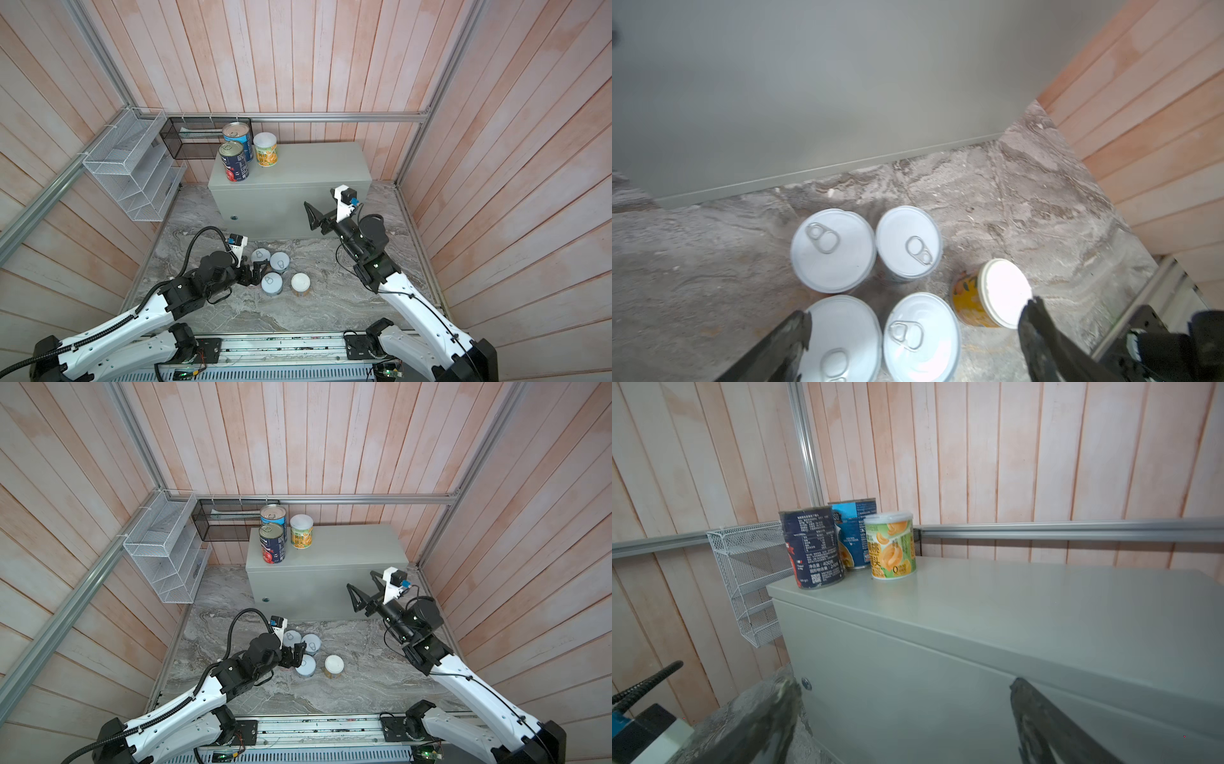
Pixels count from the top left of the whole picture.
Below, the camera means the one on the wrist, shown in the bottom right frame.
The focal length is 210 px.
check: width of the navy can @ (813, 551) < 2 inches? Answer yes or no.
no
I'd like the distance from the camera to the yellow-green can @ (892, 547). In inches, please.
The camera depth at the yellow-green can @ (892, 547) is 12.1 inches.
